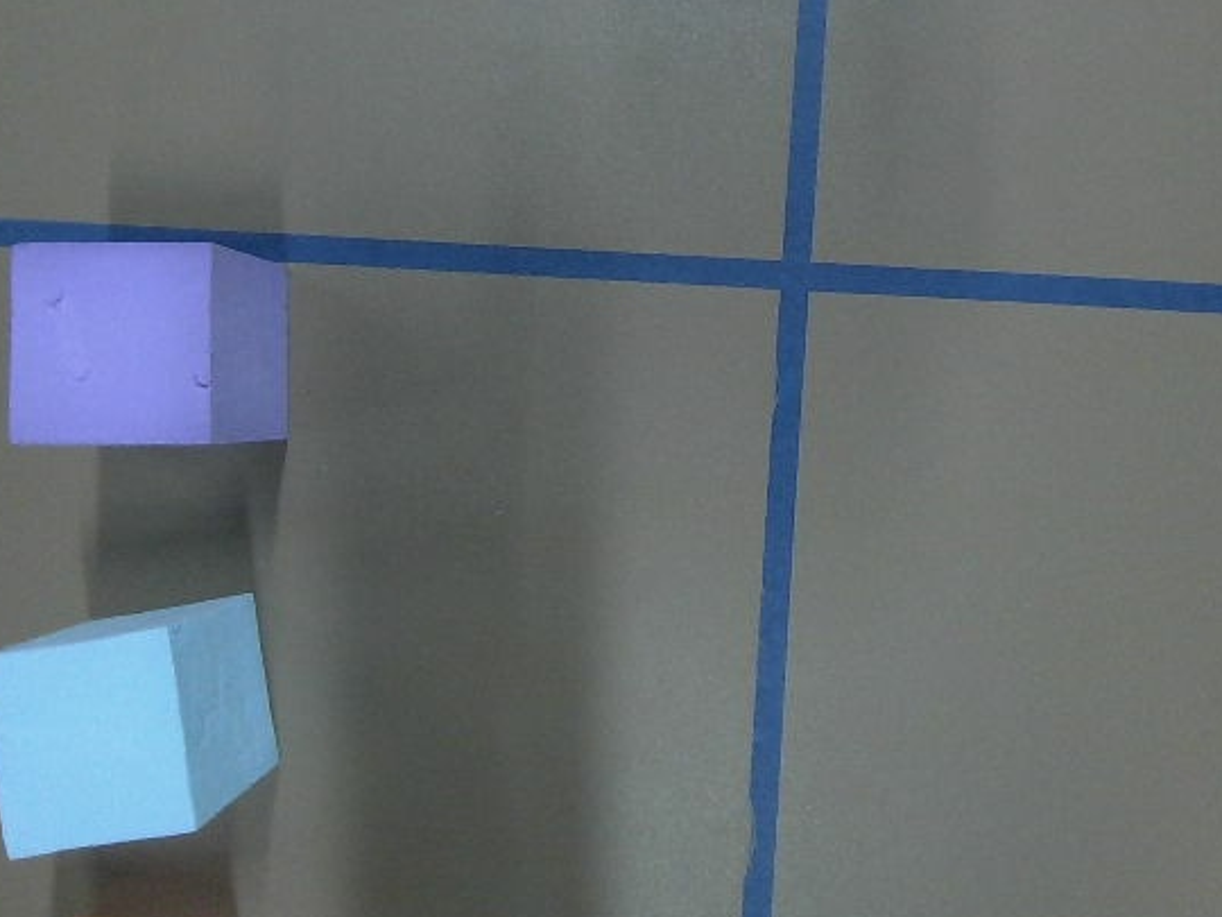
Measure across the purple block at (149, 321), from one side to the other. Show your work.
Physical size: about 6.0 cm
Edge pixels: (149, 243), (149, 444)
Apparent size = 444 - 243 = 201 px
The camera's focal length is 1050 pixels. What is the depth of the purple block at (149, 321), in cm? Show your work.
Distance from the camera = focal length * physical size / apparent size = 1050 * 6.0 / 201 = 31.3 cm
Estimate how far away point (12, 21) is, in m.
0.374
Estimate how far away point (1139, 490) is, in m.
0.358
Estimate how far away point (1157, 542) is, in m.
0.357
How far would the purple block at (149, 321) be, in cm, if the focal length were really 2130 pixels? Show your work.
Distance from the camera = focal length * physical size / apparent size = 2130 * 6.0 / 201 = 63.6 cm
